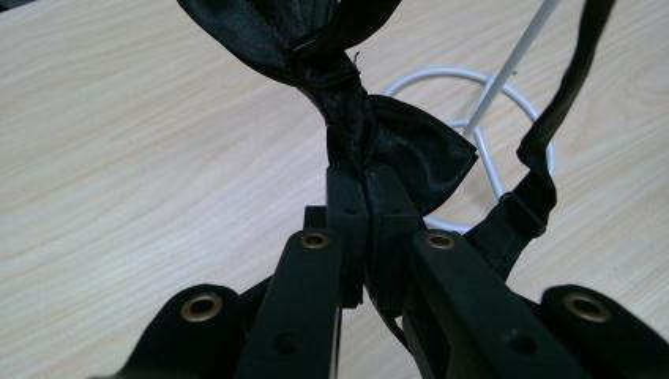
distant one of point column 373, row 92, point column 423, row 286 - point column 373, row 92
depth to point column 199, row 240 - 23.1 cm
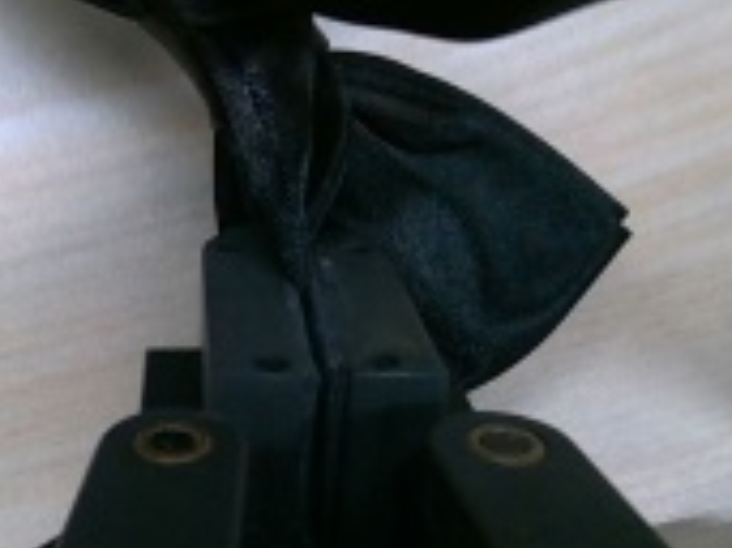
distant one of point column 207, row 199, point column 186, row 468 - point column 207, row 199
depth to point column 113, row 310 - 12.3 cm
